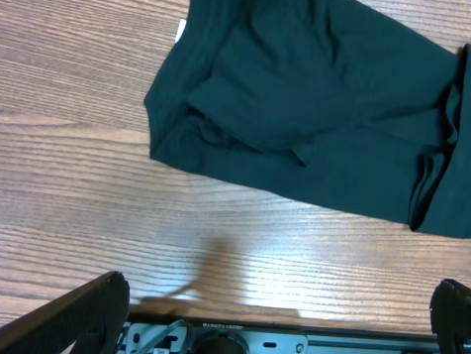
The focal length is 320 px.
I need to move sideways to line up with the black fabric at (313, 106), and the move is 1.4 in to the right.
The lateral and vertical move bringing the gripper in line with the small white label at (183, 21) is 4.2 in to the left and 2.8 in up.
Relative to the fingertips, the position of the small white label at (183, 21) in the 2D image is higher.
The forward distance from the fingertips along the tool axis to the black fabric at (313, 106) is 11.7 in.
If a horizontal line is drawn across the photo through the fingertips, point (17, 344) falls below it.
